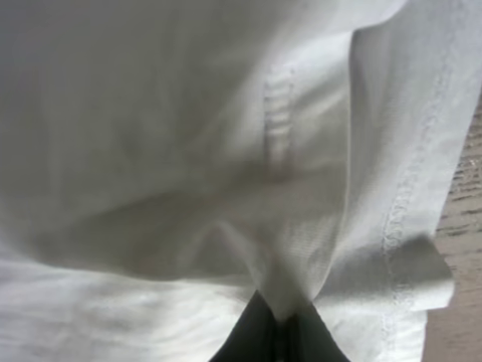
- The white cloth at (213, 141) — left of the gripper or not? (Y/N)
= Y
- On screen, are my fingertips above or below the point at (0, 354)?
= above
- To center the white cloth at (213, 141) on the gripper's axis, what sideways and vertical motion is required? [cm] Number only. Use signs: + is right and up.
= -1.9, 4.3
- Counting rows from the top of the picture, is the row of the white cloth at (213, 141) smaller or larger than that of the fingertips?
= smaller
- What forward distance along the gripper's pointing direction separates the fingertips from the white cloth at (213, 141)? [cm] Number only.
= 1.6
